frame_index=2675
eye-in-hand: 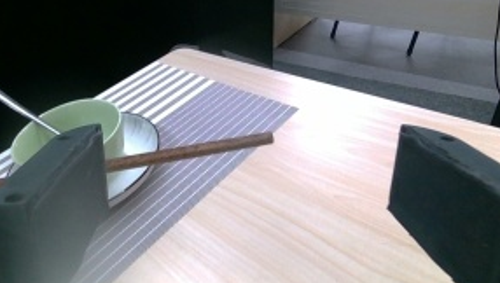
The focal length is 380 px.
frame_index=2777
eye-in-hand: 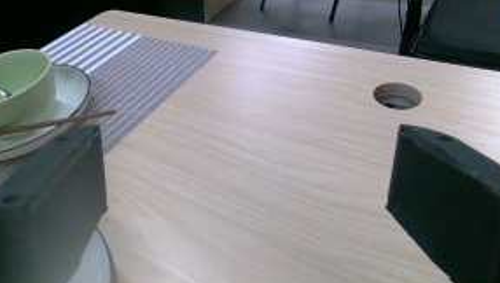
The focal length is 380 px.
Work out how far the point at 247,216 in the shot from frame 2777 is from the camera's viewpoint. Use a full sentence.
The scene depth at the point at 247,216 in the shot from frame 2777 is 332 millimeters.

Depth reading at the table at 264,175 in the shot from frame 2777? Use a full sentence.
The camera is separated from the table at 264,175 in the shot from frame 2777 by 363 millimeters.

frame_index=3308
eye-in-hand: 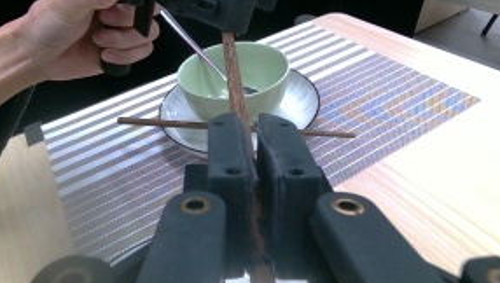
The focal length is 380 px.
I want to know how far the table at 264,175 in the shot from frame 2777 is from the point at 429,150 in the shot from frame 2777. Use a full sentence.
The distance separating the table at 264,175 in the shot from frame 2777 and the point at 429,150 in the shot from frame 2777 is roughly 278 millimeters.

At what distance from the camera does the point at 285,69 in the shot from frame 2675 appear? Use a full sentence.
The camera's distance to the point at 285,69 in the shot from frame 2675 comes out to 1914 millimeters.

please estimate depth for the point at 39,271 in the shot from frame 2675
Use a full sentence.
Along the camera's viewing axis, the point at 39,271 in the shot from frame 2675 is 65 millimeters out.

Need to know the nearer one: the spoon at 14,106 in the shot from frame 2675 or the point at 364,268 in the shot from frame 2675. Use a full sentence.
Of the two, the spoon at 14,106 in the shot from frame 2675 and the point at 364,268 in the shot from frame 2675, the one nearest the camera is the point at 364,268 in the shot from frame 2675.

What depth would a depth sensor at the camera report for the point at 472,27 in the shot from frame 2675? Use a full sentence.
The estimated depth of the point at 472,27 in the shot from frame 2675 from the camera is 1410 millimeters.

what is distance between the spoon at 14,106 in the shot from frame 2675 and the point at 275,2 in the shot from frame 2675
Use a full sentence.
Taking depth into account, the spoon at 14,106 in the shot from frame 2675 and the point at 275,2 in the shot from frame 2675 are 1619 millimeters apart.

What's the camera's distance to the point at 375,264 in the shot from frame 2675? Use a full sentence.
The camera's distance to the point at 375,264 in the shot from frame 2675 comes out to 325 millimeters.

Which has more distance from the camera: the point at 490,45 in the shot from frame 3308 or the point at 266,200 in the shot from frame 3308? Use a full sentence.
Given the point at 266,200 in the shot from frame 3308 and the point at 490,45 in the shot from frame 3308, the farther one from the lens is the point at 490,45 in the shot from frame 3308.

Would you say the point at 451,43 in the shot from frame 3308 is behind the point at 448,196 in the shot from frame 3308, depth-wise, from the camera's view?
Yes.

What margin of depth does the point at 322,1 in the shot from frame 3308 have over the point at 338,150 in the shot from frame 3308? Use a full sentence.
From the camera, the point at 322,1 in the shot from frame 3308 is more distant than the point at 338,150 in the shot from frame 3308 by 1352 millimeters.

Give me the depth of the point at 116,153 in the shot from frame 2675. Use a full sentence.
The distance between the lens and the point at 116,153 in the shot from frame 2675 is 399 millimeters.

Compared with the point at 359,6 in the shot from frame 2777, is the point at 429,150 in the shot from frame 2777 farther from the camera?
No.

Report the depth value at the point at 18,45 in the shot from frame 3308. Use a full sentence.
From the lens, the point at 18,45 in the shot from frame 3308 is about 273 millimeters away.

